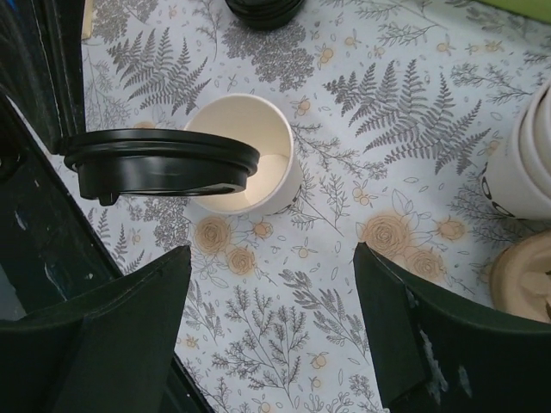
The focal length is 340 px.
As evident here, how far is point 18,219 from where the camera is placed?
428 mm

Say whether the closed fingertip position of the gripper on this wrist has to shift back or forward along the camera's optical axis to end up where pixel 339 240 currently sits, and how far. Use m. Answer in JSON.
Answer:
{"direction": "forward", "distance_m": 0.170}

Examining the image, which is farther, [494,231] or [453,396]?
[494,231]

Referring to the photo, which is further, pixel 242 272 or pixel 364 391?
pixel 242 272

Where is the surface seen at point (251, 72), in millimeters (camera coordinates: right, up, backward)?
(-26, 150, -368)

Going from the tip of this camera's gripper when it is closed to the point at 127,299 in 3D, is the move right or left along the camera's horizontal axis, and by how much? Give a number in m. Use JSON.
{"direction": "left", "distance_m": 0.037}

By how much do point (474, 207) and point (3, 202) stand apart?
1.809ft

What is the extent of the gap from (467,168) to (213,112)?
0.736 ft

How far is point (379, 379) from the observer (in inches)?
4.57

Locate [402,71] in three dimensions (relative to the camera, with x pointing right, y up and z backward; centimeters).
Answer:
(12.3, 13.4, -32.6)

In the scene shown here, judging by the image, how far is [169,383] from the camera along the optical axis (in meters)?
0.344

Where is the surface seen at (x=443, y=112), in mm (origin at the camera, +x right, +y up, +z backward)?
(155, 91, -311)

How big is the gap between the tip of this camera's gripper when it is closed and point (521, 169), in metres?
0.154

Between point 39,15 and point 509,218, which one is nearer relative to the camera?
point 39,15

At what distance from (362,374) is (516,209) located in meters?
0.185

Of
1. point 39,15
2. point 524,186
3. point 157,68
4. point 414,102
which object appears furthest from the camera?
point 157,68

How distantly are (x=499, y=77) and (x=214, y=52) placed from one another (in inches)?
11.44

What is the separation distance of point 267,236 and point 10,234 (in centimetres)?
34.2

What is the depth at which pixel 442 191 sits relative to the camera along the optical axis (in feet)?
0.990

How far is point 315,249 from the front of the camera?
12.76 inches

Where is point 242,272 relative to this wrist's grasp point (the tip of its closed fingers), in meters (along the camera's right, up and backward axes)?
(-0.032, -0.043, -0.191)

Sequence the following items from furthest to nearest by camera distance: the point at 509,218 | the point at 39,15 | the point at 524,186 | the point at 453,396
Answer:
the point at 509,218
the point at 524,186
the point at 39,15
the point at 453,396

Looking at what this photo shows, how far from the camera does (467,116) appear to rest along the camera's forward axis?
305 mm

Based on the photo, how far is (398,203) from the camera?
1.017 ft

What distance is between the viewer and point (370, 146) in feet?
1.062

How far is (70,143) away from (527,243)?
0.261 m

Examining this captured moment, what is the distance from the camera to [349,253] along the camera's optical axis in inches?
12.41
